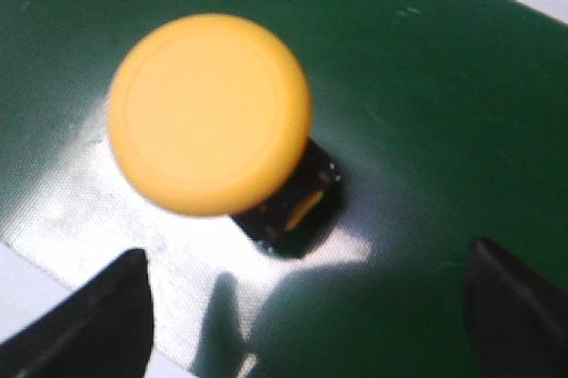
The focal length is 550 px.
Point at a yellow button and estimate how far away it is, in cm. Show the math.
Location: (210, 103)
Opposite edges: (108, 115), (310, 115)
Size in pixels = 310 - 108 = 202 px
Physical size ≈ 3.8 cm
Depth = focal length × physical size / size in pixels = 550 × 3.8 / 202 = 10.3 cm
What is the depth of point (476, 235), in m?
0.163
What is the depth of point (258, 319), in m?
0.161
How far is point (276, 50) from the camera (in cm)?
10.3
